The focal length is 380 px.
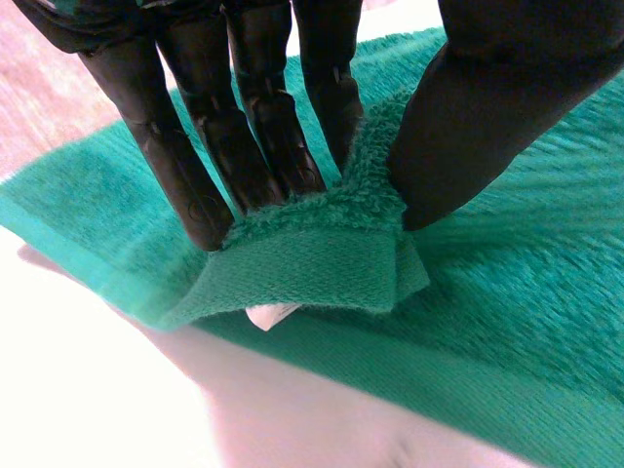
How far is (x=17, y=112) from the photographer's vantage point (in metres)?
0.54

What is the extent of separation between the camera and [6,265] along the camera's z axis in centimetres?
24.2

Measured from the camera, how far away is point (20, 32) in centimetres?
52.3

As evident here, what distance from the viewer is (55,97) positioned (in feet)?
1.85

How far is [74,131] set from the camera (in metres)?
0.59

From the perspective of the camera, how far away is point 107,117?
61.8cm

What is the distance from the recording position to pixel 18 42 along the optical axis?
52.3cm
